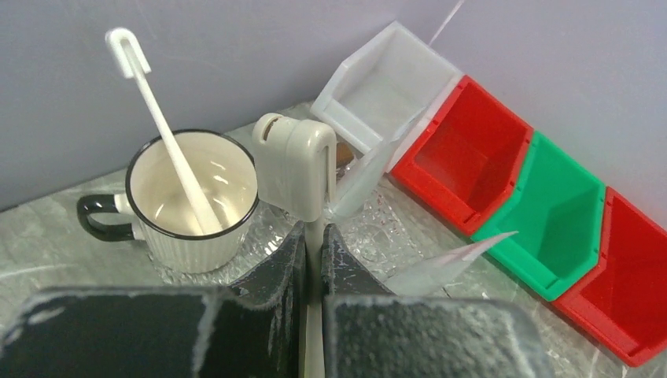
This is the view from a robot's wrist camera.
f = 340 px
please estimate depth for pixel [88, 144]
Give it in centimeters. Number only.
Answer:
29.6
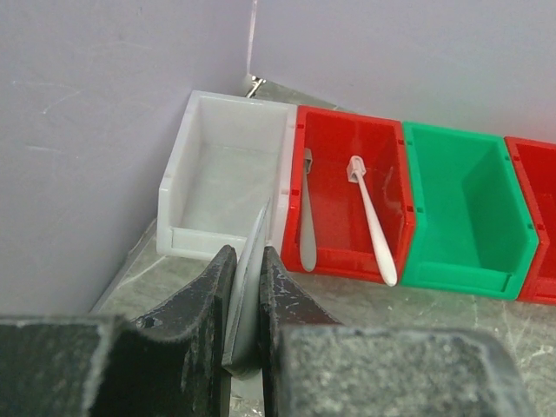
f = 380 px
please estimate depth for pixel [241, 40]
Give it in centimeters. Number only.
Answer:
51.3
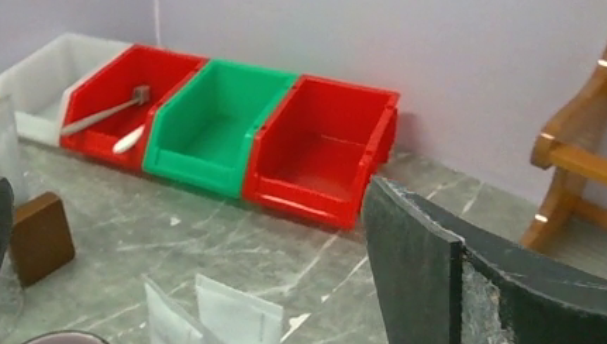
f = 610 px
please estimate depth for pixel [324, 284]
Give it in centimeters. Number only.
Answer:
58.6
